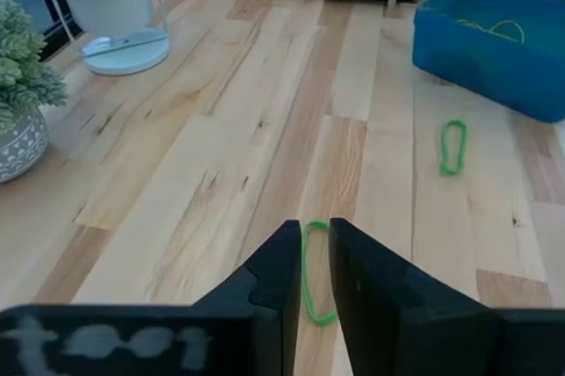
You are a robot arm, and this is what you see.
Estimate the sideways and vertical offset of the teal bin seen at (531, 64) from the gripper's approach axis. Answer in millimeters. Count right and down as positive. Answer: (219, -30)
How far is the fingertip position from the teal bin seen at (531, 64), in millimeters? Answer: 342
